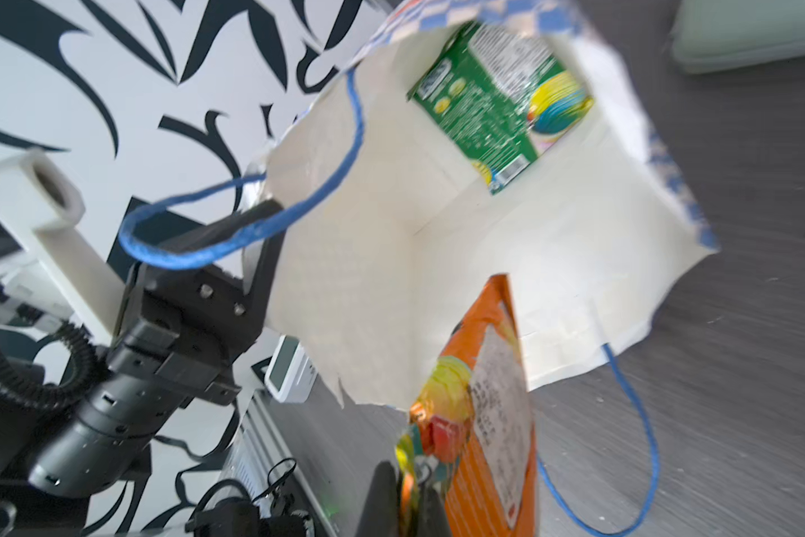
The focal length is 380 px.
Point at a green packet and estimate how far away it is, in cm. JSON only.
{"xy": [500, 96], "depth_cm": 38.4}
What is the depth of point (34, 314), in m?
0.198
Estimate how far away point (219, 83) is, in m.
0.577
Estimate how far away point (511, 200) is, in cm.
41.8
